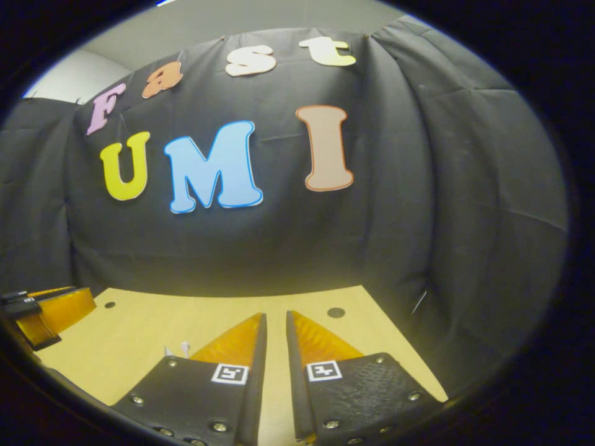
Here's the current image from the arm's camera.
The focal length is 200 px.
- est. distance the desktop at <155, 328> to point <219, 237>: 0.364 metres
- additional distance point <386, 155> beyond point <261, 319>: 0.365 metres
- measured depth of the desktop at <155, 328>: 0.392 metres
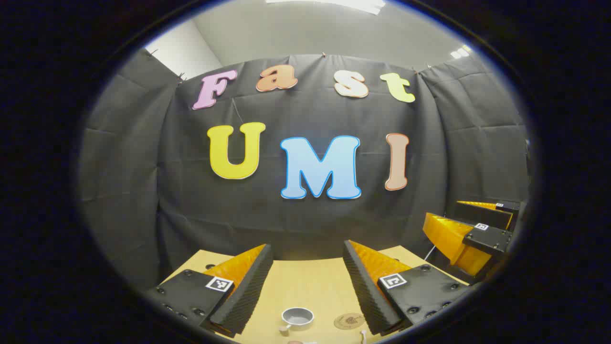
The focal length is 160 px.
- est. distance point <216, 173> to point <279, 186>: 0.305 metres
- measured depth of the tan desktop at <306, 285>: 0.413 metres
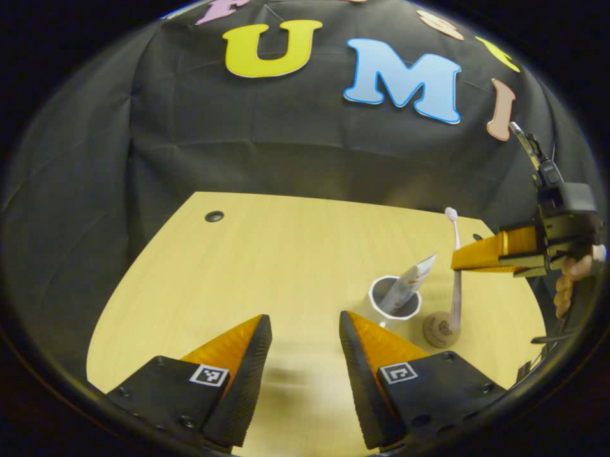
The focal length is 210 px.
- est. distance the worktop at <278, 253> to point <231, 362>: 0.386 metres
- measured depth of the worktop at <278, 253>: 0.463 metres
